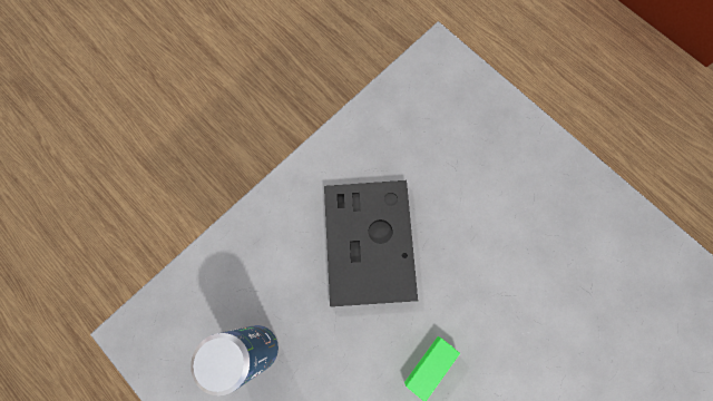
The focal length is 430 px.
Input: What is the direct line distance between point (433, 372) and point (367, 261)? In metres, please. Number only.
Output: 0.144
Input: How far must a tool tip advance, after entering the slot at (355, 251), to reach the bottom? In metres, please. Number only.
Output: 0.013
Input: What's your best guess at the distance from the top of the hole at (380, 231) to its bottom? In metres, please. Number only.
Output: 0.013
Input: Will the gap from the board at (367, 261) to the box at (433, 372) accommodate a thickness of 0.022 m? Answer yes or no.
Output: yes
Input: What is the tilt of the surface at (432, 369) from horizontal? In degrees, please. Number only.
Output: 0
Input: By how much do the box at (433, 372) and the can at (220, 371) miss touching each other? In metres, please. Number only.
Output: 0.151
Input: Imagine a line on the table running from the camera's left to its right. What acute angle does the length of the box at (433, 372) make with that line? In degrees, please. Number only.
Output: 51
